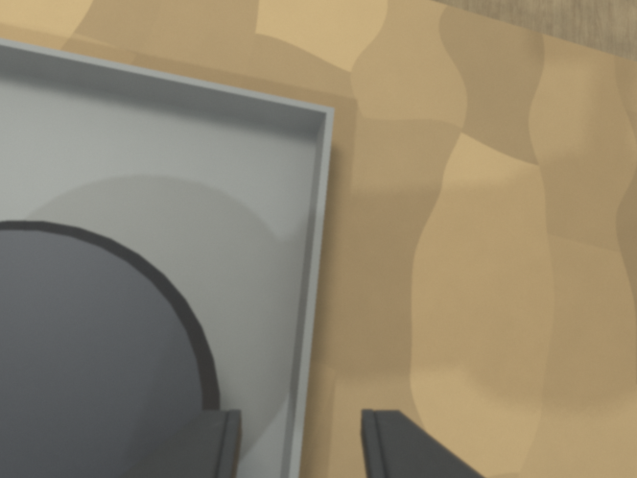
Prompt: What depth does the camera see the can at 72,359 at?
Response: 12.1 centimetres

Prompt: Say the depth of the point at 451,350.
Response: 18.2 centimetres

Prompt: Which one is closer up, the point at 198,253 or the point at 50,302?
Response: the point at 50,302

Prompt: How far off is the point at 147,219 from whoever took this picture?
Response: 17.2 centimetres

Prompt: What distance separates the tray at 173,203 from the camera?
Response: 17.5 centimetres

